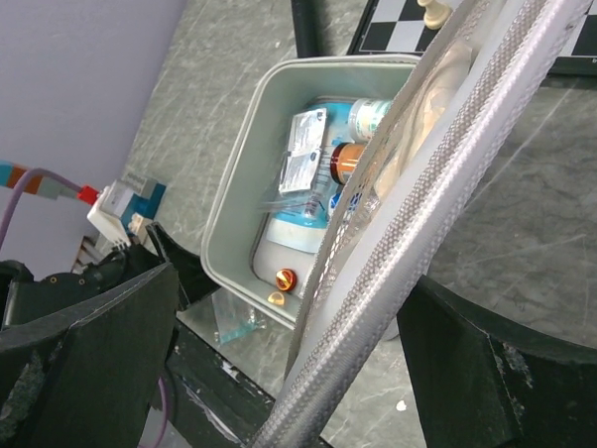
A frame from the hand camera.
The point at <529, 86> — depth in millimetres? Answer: 94 mm
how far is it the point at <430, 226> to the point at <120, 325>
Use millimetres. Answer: 83 mm
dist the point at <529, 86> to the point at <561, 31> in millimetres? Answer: 15 mm
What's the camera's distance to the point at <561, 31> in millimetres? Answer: 93 mm
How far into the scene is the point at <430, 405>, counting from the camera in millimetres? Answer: 106 mm
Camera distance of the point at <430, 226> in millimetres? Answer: 96 mm
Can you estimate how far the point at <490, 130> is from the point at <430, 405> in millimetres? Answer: 74 mm
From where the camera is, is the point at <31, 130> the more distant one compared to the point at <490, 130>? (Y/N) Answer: Y
